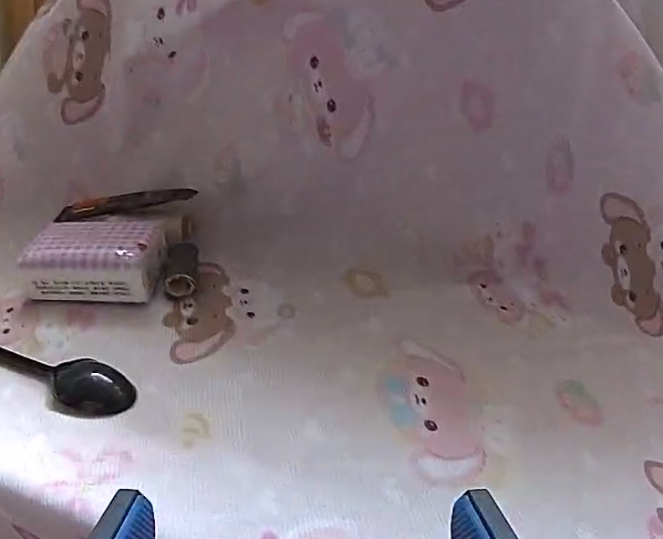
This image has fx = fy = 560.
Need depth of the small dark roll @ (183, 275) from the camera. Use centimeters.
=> 29.1 centimeters from the camera.
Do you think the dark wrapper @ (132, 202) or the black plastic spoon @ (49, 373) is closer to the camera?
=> Looks like the black plastic spoon.
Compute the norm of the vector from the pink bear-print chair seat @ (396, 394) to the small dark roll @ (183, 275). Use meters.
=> ~0.132 meters
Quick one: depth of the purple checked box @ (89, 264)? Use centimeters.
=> That's 26.4 centimeters.
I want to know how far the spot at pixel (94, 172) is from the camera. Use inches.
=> Its depth is about 14.0 inches.
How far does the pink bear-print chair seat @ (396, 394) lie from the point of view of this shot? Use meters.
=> Somewhere near 0.229 meters.
